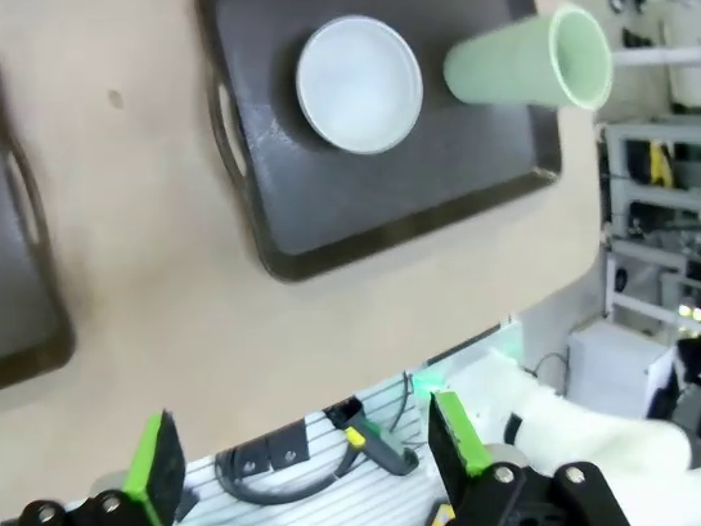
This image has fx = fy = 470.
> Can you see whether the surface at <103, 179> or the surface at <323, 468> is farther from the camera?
The surface at <323, 468>
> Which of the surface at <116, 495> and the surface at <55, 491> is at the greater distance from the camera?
The surface at <55, 491>
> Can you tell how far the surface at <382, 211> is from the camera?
Roughly 0.465 m
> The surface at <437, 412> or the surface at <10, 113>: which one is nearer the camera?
The surface at <437, 412>
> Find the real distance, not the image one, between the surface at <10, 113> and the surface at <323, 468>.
Roughly 0.646 m
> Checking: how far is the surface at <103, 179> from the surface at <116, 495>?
Roughly 0.326 m
